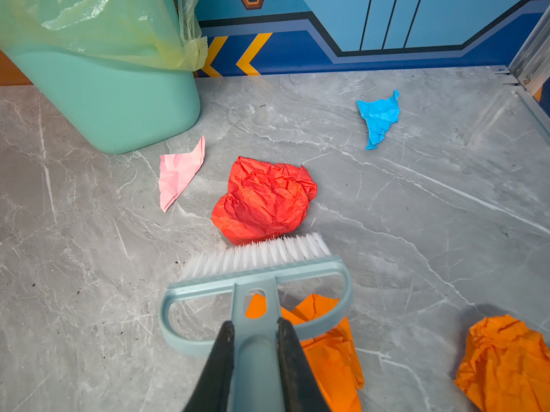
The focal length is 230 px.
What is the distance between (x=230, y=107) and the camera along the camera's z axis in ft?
1.291

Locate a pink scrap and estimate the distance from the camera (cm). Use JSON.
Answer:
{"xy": [179, 173], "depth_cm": 31.7}

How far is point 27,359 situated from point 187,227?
18.3cm

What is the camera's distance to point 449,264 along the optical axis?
0.785 ft

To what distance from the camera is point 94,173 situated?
1.080 feet

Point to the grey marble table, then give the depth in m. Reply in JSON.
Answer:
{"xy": [38, 250], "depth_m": 0.266}

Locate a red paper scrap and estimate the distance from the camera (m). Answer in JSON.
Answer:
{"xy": [263, 199], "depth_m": 0.262}

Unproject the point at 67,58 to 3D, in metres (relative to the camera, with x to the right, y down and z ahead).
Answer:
(-0.219, -0.146, 0.225)

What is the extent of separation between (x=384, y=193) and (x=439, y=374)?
0.162 meters

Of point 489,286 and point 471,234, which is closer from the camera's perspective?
point 489,286

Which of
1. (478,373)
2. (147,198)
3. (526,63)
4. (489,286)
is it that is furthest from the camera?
(526,63)

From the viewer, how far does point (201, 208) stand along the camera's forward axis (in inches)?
11.28

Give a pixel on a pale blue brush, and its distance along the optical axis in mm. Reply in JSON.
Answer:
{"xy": [256, 279], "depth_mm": 118}

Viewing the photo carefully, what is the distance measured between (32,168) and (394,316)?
1.734 ft

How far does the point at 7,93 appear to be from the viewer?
0.478 meters

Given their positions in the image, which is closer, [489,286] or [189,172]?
[489,286]

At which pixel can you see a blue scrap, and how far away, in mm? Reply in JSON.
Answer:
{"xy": [378, 118], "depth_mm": 348}

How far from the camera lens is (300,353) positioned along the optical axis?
68 millimetres

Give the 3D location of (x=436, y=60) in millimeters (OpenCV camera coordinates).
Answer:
(287, -245, 438)

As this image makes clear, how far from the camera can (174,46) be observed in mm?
256

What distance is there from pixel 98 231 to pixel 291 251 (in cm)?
26.7

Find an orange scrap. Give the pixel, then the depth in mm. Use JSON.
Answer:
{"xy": [328, 344], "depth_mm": 186}

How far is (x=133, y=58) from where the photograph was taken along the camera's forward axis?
0.239 metres
